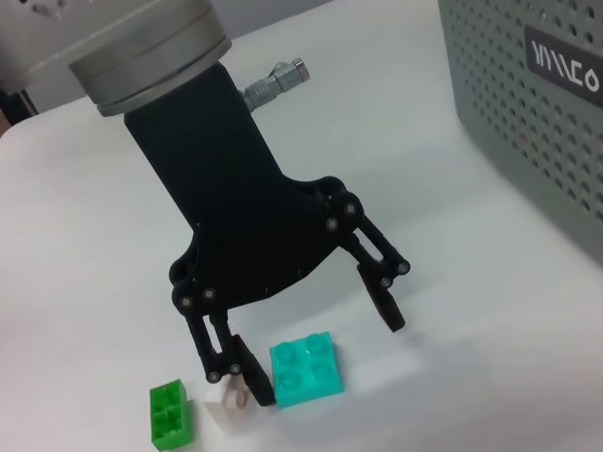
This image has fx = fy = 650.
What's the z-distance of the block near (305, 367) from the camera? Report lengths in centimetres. 31.8
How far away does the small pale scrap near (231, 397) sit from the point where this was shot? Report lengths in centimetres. 31.2
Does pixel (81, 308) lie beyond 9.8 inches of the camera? Yes.
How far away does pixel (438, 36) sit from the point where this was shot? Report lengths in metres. 0.567
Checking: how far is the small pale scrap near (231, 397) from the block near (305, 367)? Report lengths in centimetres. 3.8
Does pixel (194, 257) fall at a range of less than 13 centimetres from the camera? No.
